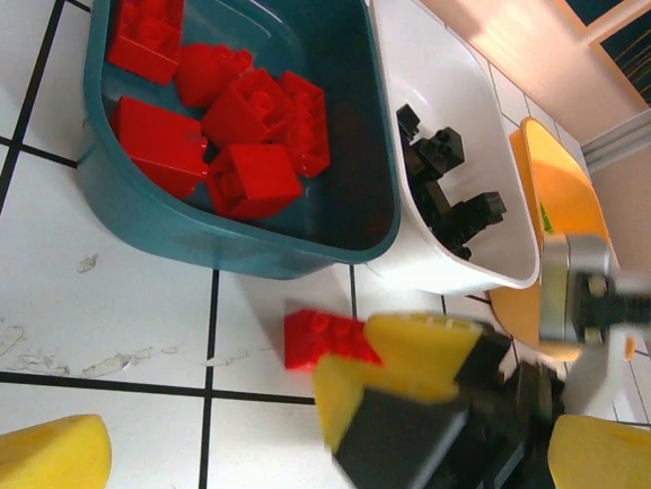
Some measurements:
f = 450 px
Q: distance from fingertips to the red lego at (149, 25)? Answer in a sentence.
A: From the fingertips, the distance to the red lego at (149, 25) comes to 23.6 centimetres.
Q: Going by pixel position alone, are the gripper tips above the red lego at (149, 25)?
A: No.
